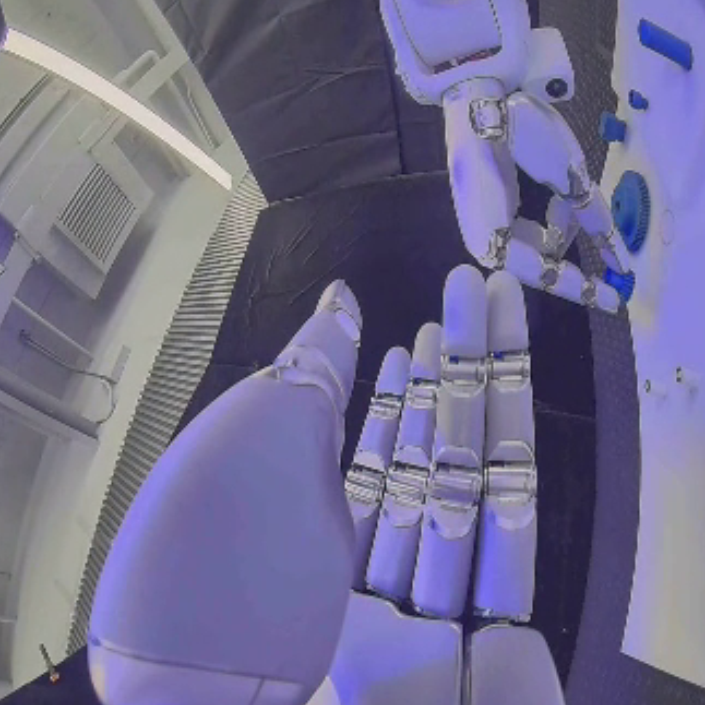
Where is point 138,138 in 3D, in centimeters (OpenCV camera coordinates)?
(-155.5, -142.3, 174.5)

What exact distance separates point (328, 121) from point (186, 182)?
5.411 feet

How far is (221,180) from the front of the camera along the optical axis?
174.1cm

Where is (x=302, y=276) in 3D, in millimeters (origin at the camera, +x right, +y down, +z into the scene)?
(-190, -241, 1143)

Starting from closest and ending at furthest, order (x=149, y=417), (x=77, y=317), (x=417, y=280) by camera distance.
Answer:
(x=417, y=280) → (x=149, y=417) → (x=77, y=317)

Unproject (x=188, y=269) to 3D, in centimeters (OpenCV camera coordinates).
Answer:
(-92.0, -41.5, 153.3)

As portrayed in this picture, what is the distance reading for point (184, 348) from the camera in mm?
1291

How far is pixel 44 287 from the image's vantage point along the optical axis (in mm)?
1289

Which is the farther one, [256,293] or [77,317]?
[77,317]

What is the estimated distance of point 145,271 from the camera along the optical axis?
5.731ft

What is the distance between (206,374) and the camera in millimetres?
1120

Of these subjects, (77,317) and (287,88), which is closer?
(287,88)

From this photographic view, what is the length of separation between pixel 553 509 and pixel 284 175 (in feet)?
4.778

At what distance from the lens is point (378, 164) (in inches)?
47.80

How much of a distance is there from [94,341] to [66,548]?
118.5cm

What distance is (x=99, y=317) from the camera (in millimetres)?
1662

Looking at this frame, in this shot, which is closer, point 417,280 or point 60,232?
point 417,280

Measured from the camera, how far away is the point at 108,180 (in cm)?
151.5

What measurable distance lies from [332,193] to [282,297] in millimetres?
474

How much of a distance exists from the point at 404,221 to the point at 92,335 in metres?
2.124

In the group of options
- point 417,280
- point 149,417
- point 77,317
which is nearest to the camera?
point 417,280

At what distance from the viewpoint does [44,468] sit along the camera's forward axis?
4.358ft

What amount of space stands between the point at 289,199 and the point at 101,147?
1.427m
